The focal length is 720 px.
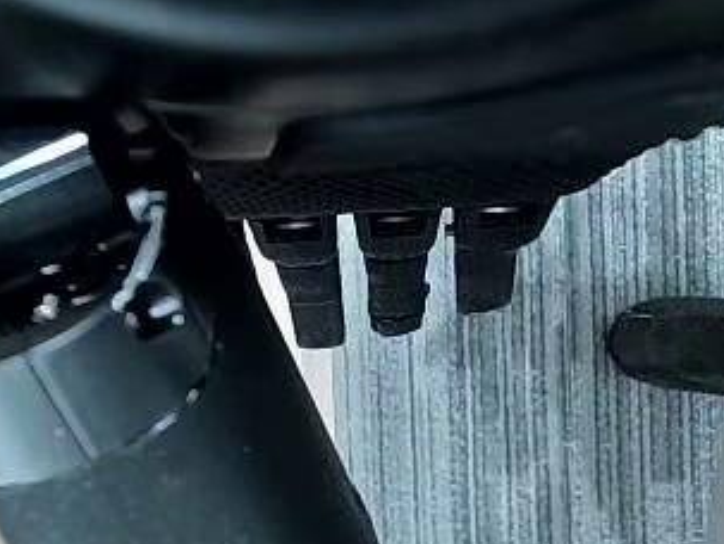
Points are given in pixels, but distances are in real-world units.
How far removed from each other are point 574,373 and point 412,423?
0.14 m

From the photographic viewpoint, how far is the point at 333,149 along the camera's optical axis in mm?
66

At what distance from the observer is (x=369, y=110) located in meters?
0.06

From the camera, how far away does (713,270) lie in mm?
566

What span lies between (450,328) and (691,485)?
223mm

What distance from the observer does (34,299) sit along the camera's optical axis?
0.197 feet

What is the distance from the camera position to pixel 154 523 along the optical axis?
60 mm

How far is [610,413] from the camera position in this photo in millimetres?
573

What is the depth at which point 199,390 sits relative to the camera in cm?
6.0

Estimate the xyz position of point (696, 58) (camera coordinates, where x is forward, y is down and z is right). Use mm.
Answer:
(58, -15, 24)

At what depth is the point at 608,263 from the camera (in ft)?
1.94

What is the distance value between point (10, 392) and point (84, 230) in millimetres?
15

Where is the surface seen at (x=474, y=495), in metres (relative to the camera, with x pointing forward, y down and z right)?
(0.599, 0.190, 0.096)

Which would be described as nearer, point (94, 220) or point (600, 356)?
point (94, 220)

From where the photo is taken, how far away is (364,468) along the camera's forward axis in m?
0.64

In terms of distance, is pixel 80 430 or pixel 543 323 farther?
pixel 543 323

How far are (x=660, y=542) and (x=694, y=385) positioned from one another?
12.6cm

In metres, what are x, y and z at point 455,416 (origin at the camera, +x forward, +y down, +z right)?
(0.616, 0.125, 0.080)

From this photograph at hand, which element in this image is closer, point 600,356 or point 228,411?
point 228,411

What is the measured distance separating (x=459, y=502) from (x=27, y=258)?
58.8 centimetres

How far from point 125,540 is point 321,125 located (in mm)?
40
